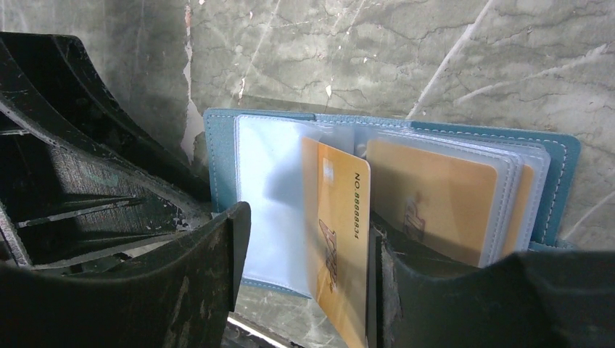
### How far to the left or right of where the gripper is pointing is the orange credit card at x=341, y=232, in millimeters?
My estimate is 17 millimeters to the right.

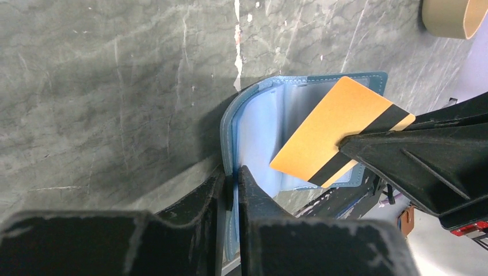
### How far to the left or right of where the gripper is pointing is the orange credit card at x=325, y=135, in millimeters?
My estimate is 60 millimeters to the right.

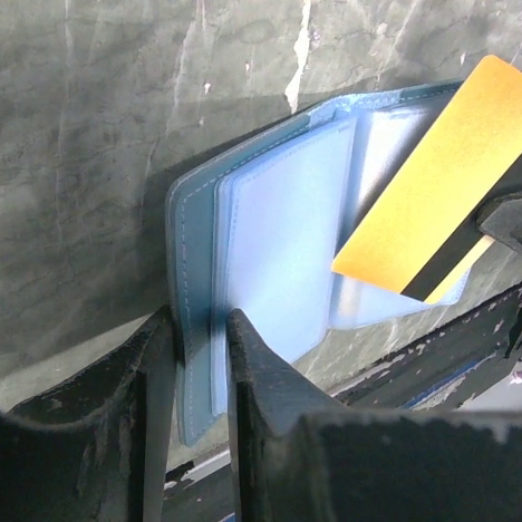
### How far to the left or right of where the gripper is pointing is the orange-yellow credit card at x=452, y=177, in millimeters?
My estimate is 84 millimeters to the right.

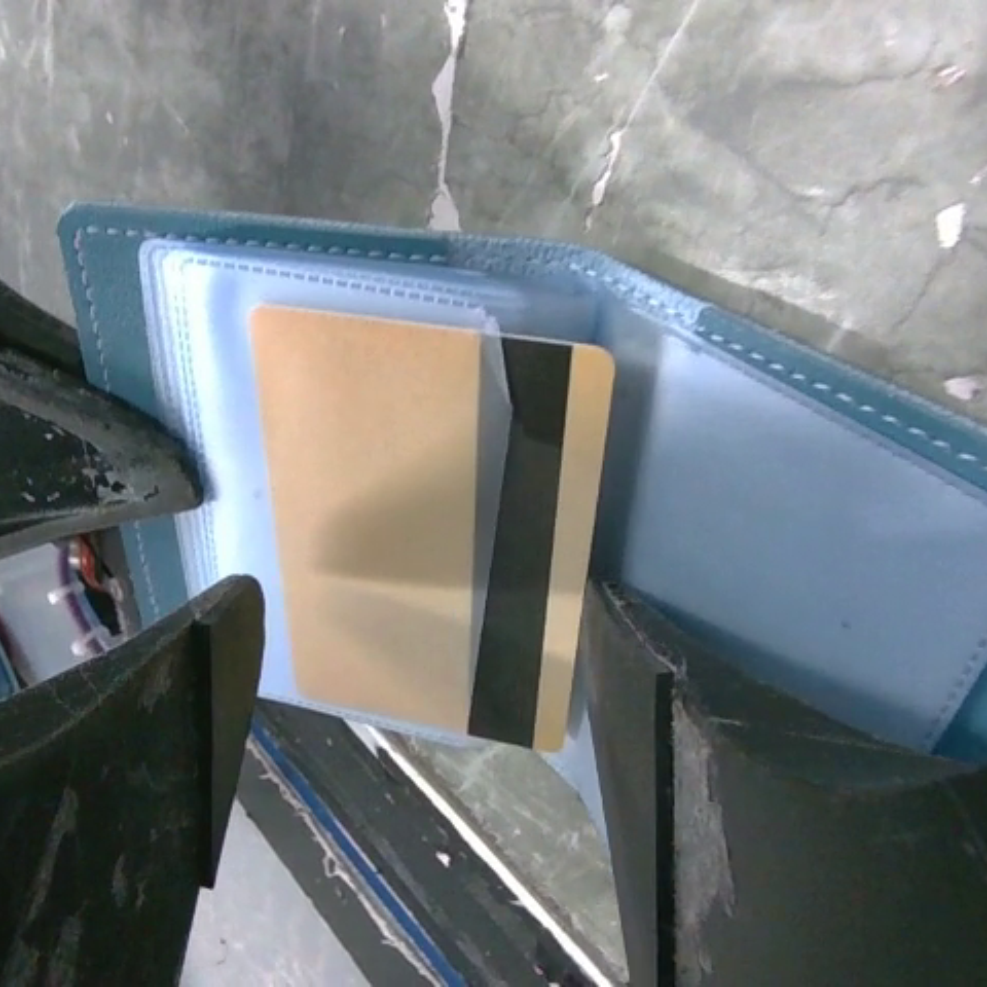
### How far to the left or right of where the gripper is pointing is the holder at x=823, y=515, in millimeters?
My estimate is 51 millimeters to the right.

